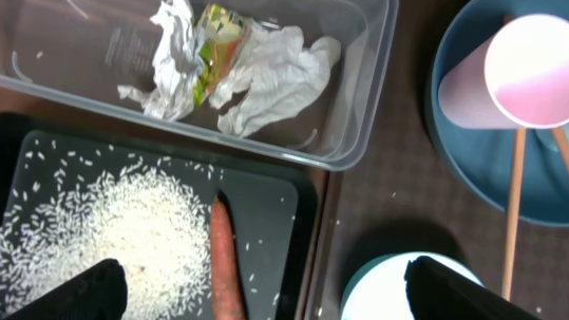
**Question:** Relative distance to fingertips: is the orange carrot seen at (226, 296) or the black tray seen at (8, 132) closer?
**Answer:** The orange carrot

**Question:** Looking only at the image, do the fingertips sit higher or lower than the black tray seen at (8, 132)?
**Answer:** Lower

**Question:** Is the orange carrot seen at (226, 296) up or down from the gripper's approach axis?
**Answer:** Down

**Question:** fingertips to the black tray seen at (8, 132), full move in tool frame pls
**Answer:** Left 21.2 cm, down 3.6 cm, forward 19.1 cm

